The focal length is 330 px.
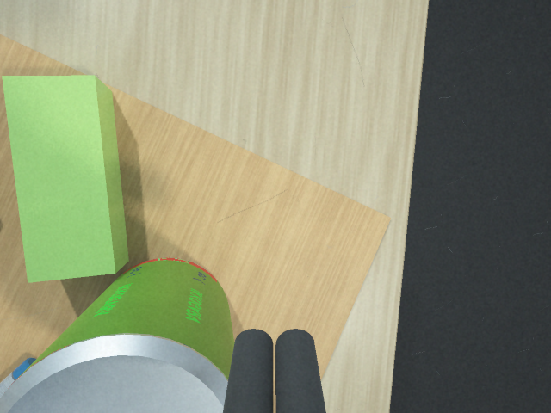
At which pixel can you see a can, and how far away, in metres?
[137, 348], 0.093 metres

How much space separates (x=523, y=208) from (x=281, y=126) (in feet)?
3.767

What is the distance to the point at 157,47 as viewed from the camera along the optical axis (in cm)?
19.2

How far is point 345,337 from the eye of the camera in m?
0.226

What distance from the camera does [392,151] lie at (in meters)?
0.224

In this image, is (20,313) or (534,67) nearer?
(20,313)

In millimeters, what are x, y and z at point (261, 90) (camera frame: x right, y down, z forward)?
(-9, -71, 205)

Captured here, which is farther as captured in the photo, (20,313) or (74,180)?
(20,313)

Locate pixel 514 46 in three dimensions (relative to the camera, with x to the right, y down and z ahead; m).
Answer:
(0.720, -0.481, 1.008)

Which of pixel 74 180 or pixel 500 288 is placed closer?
pixel 74 180

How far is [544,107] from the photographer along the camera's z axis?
3.420 ft

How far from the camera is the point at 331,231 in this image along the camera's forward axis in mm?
217

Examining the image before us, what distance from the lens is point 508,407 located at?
109.1 centimetres

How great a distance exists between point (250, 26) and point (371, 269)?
17.3 cm

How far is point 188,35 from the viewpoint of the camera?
19.5cm

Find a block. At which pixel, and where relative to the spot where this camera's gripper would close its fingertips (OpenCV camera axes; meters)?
(66, 175), offset (-0.100, -0.055, 0.066)

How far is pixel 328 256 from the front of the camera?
8.58 inches

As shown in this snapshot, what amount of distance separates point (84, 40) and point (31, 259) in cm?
12.1
